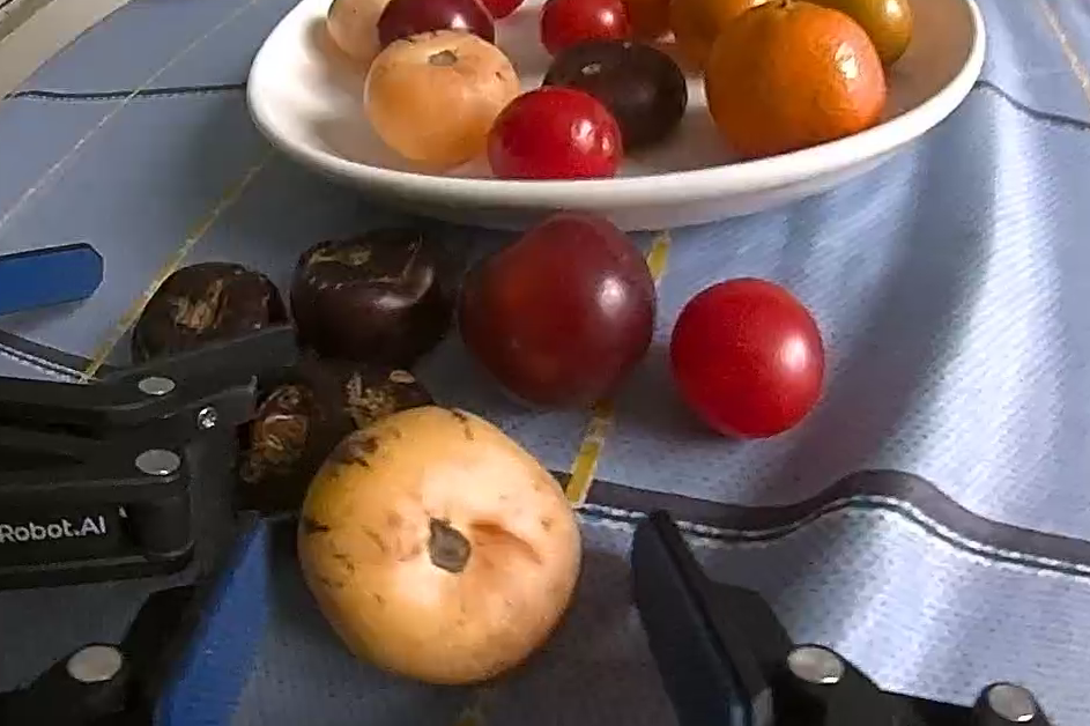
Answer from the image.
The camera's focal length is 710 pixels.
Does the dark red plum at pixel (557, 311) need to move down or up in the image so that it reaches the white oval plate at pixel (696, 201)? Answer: up
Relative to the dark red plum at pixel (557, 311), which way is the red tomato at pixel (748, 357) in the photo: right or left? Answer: right
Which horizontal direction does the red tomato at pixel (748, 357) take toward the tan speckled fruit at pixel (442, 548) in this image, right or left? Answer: left
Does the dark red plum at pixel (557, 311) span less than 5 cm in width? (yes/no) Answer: yes
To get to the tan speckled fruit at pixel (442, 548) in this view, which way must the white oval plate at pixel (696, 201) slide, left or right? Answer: left
